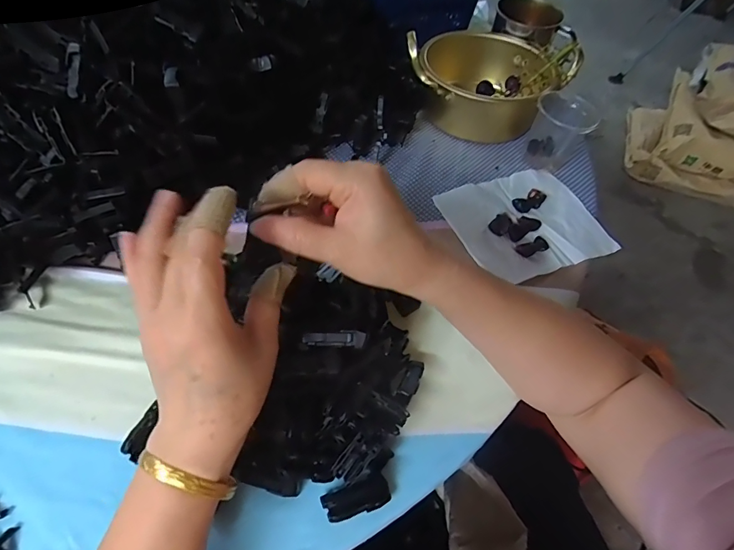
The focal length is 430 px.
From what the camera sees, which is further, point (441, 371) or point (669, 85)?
point (669, 85)

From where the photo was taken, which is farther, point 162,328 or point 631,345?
point 631,345

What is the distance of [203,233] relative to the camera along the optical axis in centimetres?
20.5

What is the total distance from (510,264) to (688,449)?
0.712 feet

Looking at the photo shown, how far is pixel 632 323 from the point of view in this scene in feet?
4.682

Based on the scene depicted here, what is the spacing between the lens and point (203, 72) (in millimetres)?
382

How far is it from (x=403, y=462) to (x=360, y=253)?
179 millimetres

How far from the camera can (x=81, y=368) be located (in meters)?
0.348

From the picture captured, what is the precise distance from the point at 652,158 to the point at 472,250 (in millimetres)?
1805

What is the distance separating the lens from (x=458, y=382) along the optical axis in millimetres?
366

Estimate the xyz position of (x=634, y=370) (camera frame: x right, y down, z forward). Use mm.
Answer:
(206, 73, 326)

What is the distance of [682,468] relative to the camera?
25.3 cm

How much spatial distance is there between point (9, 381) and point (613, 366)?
46.9cm

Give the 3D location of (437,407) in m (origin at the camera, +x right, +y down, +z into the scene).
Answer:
(0.059, 0.111, 0.356)

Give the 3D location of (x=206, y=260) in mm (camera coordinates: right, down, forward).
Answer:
(-77, -7, 203)

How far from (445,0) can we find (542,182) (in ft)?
1.317

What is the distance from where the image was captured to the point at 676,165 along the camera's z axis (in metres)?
1.893

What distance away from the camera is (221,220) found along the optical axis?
21.0cm

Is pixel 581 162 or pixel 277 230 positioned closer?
pixel 277 230

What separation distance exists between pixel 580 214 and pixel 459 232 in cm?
15.5

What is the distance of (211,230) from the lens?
0.678 ft

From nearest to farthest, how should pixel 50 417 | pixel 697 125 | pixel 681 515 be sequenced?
pixel 681 515 < pixel 50 417 < pixel 697 125

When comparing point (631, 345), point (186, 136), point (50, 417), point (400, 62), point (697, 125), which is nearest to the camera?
point (50, 417)
